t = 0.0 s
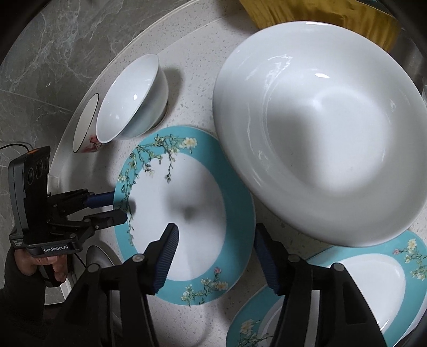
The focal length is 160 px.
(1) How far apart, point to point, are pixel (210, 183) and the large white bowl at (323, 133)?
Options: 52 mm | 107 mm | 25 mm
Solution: 107 mm
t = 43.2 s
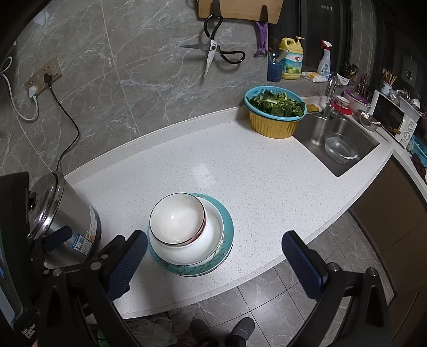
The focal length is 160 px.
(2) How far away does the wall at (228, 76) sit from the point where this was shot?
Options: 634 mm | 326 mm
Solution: 634 mm
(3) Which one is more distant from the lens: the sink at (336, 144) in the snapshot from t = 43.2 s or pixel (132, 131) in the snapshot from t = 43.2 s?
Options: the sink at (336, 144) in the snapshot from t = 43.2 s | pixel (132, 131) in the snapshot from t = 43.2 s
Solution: the sink at (336, 144) in the snapshot from t = 43.2 s
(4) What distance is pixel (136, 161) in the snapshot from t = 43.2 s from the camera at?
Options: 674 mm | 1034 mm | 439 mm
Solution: 674 mm
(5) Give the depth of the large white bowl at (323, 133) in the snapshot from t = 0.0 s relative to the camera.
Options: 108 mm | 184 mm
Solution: 108 mm
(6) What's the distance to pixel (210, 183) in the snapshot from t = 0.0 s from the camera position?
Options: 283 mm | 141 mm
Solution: 141 mm
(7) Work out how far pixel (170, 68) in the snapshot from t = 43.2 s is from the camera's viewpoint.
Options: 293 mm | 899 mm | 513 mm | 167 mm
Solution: 513 mm
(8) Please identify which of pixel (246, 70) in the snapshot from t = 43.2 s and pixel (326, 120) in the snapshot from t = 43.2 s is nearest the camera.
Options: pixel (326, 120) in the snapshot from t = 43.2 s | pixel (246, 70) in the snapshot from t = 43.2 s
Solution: pixel (246, 70) in the snapshot from t = 43.2 s
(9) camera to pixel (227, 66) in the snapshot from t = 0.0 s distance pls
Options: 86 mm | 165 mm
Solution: 86 mm
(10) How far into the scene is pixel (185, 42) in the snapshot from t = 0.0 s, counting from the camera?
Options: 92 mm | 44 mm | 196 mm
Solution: 196 mm
